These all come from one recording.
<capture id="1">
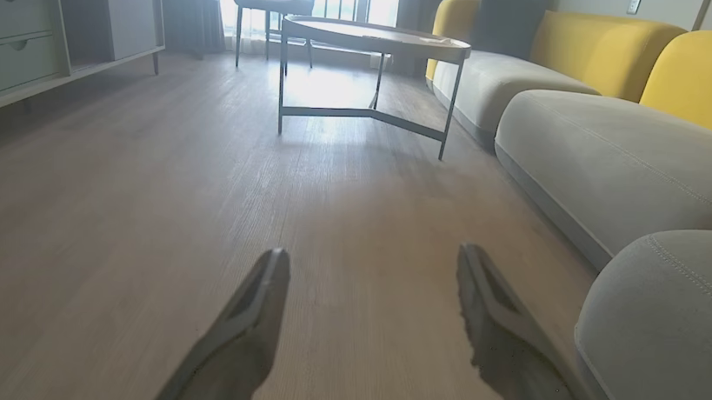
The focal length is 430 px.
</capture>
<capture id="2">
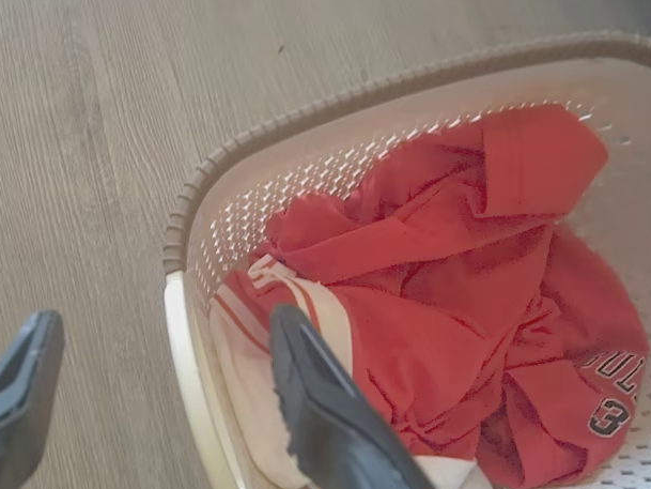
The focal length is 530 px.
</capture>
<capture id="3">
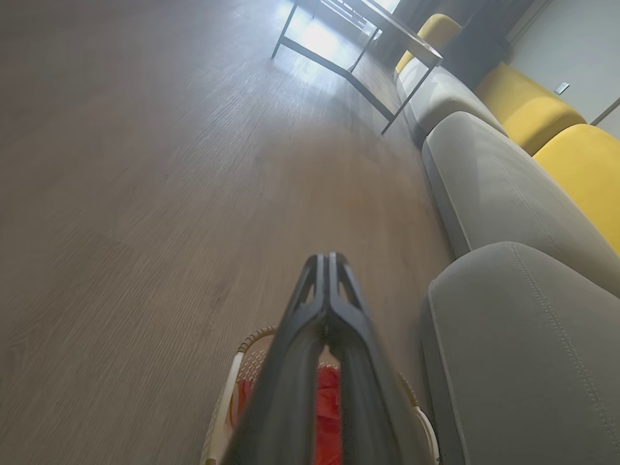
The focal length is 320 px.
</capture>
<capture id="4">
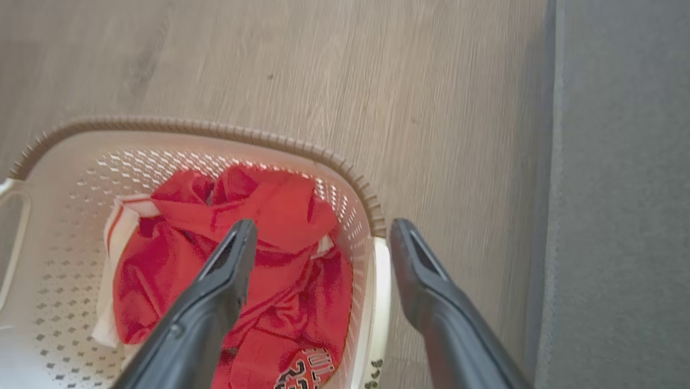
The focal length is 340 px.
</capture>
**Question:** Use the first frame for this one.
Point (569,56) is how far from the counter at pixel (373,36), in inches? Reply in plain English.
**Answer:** 54 inches

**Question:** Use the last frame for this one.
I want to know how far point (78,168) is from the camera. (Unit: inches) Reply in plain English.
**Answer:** Approximately 11 inches.

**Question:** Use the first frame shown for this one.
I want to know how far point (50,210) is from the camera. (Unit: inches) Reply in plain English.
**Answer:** I'd estimate 46 inches.

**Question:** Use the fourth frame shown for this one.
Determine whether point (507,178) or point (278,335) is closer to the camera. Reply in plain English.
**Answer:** The closer one is point (278,335).

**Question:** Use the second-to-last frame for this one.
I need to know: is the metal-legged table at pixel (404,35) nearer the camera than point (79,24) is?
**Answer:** No

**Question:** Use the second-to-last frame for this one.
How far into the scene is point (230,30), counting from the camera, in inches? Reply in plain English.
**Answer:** Around 65 inches.

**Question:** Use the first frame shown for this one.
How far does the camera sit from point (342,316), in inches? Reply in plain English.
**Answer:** Depth: 35 inches.

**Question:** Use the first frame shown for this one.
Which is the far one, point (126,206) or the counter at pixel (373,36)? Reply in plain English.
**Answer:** My answer is the counter at pixel (373,36).

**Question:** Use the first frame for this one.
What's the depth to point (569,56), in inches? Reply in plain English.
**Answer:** I'd estimate 92 inches.

